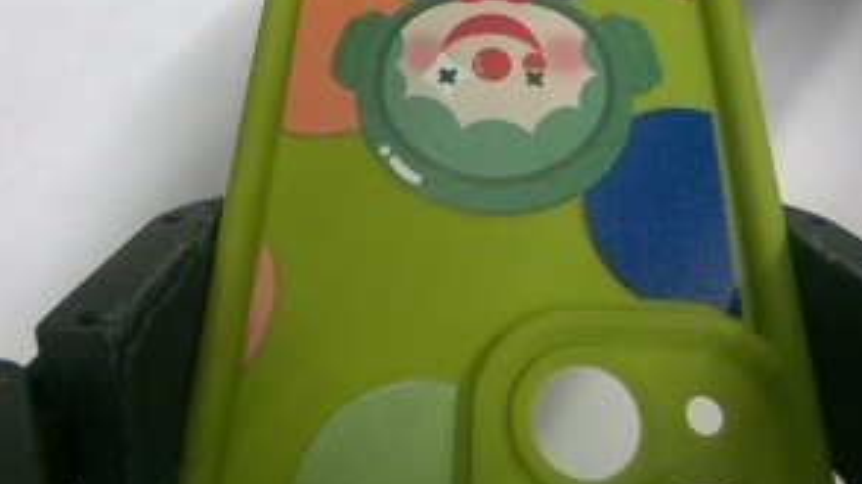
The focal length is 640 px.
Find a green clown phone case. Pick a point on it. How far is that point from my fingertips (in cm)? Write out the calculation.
Where the fingertips would meet: pixel (479, 236), depth ≈ 11.4 cm
Green clown phone case: pixel (505, 368), depth ≈ 7.0 cm
Ahead = object depth - fingertip depth = 7.0 - 11.4 = -4.4 cm
Right of the fingertips ≈ -0.1 cm
Down from the fingertips ≈ 1.2 cm
Total distance = √(ahead² + right² + down²) = √((-4.4)² + (-0.1)² + 1.2²) = 4.6 cm
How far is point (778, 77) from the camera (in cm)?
19.5
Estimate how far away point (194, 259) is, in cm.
7.2
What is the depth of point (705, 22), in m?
0.088
